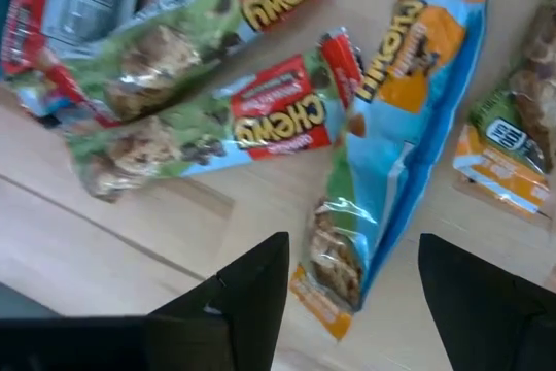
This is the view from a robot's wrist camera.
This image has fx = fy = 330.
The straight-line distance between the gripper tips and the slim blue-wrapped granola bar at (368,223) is 11 millimeters.
